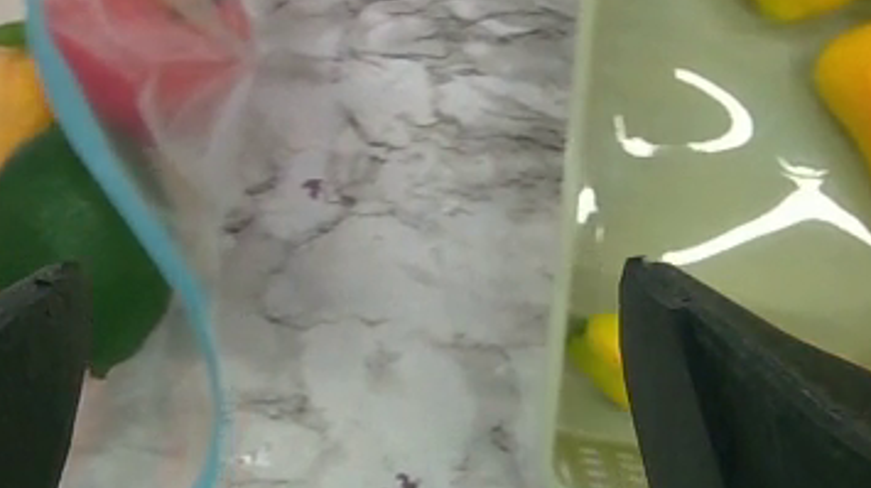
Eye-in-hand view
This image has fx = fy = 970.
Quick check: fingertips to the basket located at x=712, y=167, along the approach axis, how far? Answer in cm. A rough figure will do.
18

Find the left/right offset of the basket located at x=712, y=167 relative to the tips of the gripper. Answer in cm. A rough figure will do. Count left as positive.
-14

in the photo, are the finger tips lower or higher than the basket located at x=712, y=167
lower

